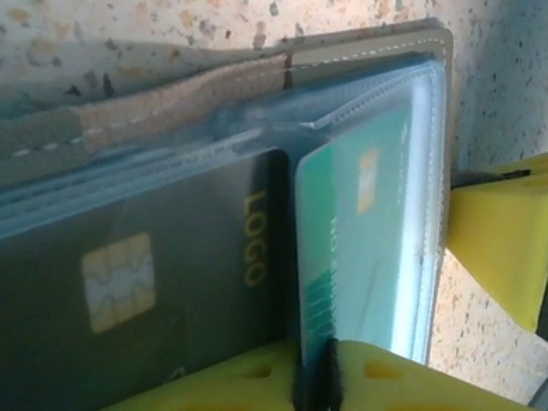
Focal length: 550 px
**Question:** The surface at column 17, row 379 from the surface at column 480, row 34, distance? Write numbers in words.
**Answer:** fourteen centimetres

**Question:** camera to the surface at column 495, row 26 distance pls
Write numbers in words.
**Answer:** fifteen centimetres

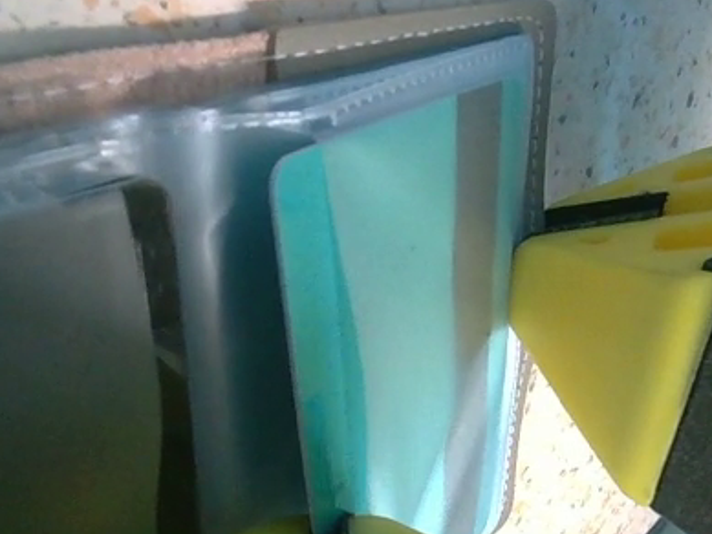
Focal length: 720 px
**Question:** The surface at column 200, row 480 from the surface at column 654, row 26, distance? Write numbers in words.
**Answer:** thirteen centimetres

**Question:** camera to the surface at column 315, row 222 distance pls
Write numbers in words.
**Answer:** seven centimetres

